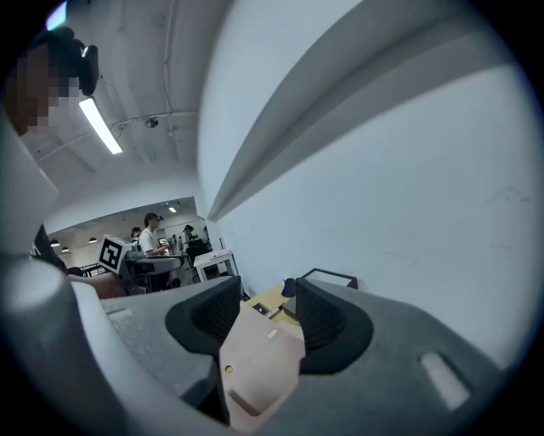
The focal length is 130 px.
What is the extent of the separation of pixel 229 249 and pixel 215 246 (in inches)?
45.96

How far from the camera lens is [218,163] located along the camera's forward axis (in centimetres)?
87.7

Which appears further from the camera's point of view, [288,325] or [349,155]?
[288,325]

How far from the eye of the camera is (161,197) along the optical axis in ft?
8.174

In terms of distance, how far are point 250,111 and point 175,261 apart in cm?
53.0

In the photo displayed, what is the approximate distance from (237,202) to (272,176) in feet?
2.117

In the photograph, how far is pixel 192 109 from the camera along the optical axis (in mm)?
1471

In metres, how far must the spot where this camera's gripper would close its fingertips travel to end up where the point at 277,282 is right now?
0.890

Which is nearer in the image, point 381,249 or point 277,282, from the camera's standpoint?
point 381,249

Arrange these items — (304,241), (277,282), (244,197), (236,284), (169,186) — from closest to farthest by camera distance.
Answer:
(236,284)
(304,241)
(277,282)
(244,197)
(169,186)

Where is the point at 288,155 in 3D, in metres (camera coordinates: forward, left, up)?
(0.532, -0.075, 0.269)

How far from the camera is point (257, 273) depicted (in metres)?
1.192

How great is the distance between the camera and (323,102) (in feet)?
1.084

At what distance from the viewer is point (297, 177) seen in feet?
1.718

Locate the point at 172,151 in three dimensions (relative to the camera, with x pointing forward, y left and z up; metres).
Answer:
(2.450, 2.365, 1.568)

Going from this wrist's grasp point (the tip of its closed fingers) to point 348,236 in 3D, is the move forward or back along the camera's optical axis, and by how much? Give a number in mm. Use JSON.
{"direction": "forward", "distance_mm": 282}

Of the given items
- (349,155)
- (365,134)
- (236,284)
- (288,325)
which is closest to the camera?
(236,284)

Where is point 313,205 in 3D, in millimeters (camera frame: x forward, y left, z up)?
(490, -164, 43)

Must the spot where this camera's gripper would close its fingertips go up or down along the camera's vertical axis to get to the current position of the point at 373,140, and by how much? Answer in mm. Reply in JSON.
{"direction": "up", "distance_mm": 256}

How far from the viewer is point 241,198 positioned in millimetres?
1106

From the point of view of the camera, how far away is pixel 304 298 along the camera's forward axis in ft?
0.268

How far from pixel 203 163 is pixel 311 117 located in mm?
1681

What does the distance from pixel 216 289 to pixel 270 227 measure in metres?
0.729

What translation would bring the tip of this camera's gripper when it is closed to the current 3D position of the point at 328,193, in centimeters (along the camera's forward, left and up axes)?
(31.5, -20.5, 13.2)

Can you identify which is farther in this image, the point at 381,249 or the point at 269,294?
the point at 269,294

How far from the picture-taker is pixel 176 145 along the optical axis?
213.0 centimetres

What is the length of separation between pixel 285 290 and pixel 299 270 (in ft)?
0.463
